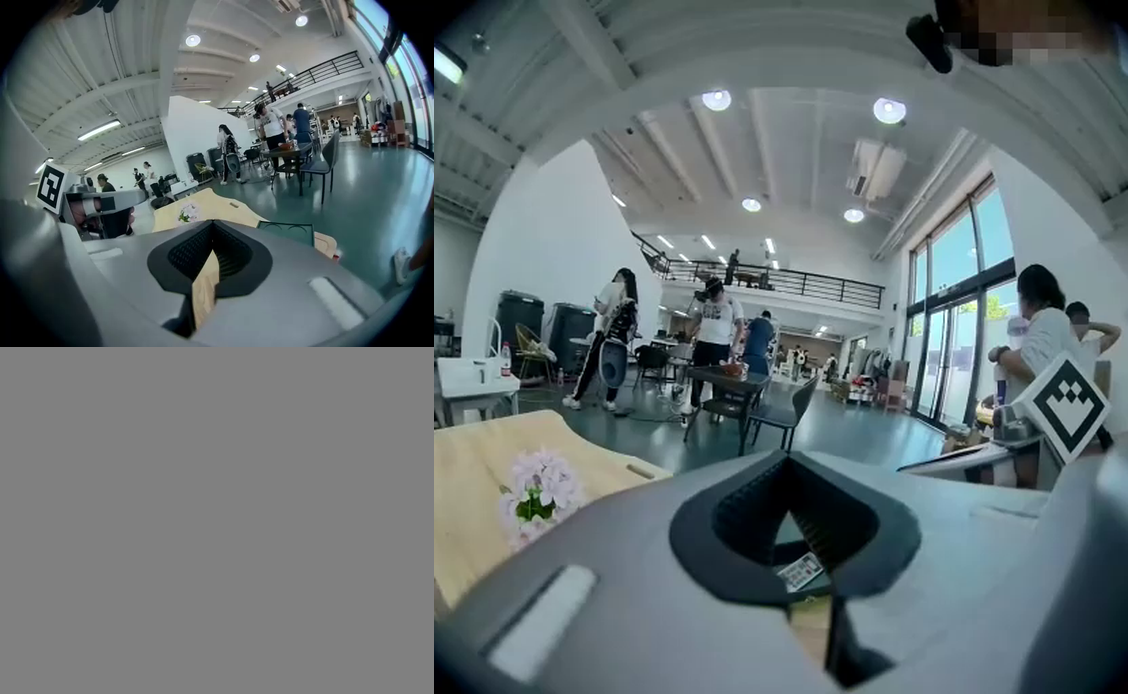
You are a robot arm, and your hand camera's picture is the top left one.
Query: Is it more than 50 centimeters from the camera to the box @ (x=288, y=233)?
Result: No.
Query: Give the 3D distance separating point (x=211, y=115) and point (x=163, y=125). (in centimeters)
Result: About 214.9 centimeters.
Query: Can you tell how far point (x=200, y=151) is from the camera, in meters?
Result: About 3.597 meters.
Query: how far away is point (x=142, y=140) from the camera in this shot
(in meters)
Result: About 4.003 meters.
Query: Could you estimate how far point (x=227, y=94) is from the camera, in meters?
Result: About 6.864 meters.
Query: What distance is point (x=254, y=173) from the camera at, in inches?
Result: About 112.9 inches.
